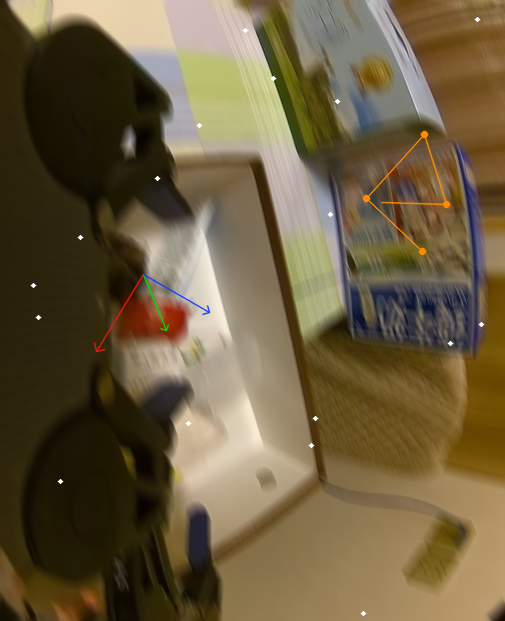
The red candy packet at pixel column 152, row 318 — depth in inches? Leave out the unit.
8.9
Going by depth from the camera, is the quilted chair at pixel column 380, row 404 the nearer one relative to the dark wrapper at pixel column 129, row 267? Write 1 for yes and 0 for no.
0
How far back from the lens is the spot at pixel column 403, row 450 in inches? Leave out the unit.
21.3
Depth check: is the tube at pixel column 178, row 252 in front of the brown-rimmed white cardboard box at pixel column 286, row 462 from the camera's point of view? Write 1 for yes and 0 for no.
1
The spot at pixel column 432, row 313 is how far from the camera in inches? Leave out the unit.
13.8
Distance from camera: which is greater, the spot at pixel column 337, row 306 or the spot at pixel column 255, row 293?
spot at pixel column 337, row 306
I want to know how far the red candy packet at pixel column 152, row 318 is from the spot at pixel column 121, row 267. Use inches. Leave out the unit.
2.0
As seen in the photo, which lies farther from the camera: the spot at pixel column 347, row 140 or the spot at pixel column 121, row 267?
spot at pixel column 347, row 140
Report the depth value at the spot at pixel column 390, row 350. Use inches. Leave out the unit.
18.8
